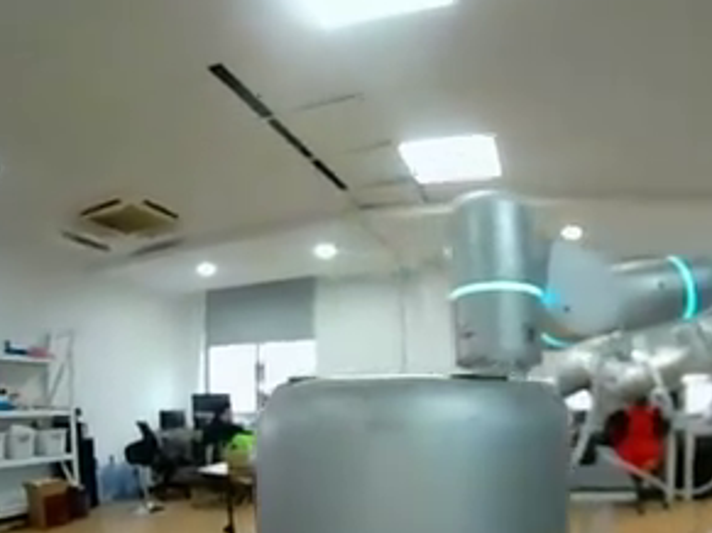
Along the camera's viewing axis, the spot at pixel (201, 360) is 5.89 meters out.
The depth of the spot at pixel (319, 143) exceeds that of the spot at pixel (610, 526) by 1.96 meters.
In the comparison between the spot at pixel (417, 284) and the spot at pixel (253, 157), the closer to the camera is the spot at pixel (253, 157).
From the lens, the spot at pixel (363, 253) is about 5.12 meters away.
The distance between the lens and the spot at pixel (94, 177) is 3.33 meters.
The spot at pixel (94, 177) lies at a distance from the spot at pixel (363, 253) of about 2.68 meters.
